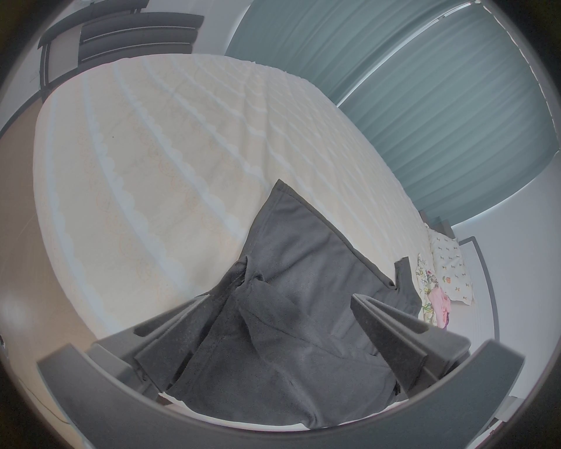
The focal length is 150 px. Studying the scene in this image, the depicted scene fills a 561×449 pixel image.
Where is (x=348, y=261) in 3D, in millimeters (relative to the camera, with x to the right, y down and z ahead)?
(114, 61, 238)

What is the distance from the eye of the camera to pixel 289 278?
16.9 cm

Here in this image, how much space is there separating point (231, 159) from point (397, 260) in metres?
0.510

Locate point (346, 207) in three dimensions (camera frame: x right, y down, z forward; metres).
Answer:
(0.143, -0.037, 0.312)

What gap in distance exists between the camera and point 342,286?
212mm

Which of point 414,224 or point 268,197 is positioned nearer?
point 268,197

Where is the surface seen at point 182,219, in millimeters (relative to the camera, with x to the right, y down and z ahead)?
(-98, -6, 138)

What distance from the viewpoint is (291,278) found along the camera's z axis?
0.171m

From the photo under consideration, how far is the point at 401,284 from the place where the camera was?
32.0 centimetres

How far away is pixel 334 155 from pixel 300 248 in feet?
1.141

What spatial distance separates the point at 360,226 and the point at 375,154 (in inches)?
32.99

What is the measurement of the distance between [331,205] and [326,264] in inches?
4.88

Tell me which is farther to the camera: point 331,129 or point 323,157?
point 331,129

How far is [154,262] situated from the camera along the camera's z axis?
10.9 centimetres

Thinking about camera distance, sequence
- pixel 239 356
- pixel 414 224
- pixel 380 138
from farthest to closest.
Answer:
1. pixel 380 138
2. pixel 414 224
3. pixel 239 356

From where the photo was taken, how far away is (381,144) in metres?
1.175

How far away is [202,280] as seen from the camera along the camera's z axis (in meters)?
0.127

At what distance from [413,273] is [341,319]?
1.608 feet

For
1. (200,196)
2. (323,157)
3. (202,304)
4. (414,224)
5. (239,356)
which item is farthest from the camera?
(414,224)

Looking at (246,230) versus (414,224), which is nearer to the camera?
(246,230)

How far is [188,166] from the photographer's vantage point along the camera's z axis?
0.530ft

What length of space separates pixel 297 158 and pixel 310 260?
0.199m

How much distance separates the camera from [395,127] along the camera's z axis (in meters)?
1.004
